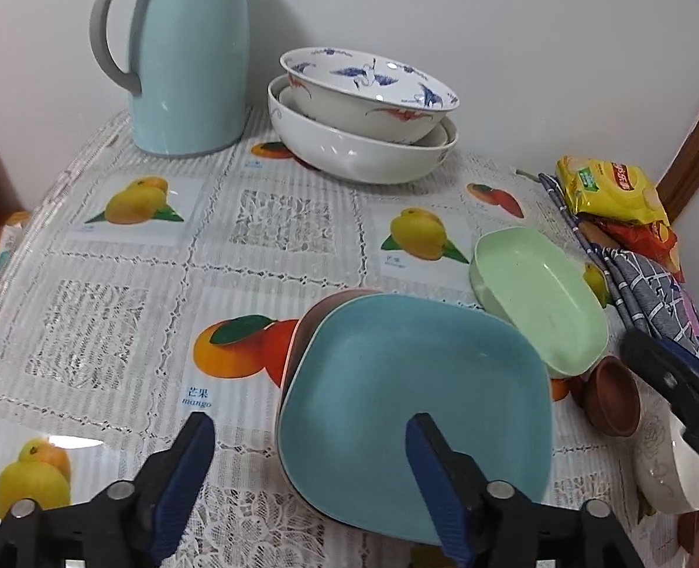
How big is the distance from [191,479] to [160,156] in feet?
1.088

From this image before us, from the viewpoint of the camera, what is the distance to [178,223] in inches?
10.13

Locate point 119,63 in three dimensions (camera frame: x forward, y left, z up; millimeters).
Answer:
(264, 224, 240)

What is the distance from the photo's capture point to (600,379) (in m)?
0.243

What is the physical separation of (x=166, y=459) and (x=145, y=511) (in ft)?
0.062

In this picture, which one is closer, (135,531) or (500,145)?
(135,531)

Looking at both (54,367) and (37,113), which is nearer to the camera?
(54,367)

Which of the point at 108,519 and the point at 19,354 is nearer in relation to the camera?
the point at 108,519

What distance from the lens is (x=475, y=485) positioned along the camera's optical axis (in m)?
0.075

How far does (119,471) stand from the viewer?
0.141 meters

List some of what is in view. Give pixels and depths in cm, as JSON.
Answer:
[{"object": "fruit-print table", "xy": [129, 295], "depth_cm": 20.8}, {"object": "jug", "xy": [188, 61], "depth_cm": 25.0}, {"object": "blue plate", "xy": [410, 389], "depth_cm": 20.5}]

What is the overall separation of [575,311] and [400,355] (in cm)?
21.9

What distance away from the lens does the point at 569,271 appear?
31.5cm

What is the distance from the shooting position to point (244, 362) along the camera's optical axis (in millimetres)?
202

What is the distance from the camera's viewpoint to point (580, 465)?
212mm

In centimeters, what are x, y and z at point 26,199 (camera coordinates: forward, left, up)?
(43.6, 56.4, 17.7)

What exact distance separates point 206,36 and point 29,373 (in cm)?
29.8

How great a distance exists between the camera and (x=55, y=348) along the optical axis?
0.170 meters
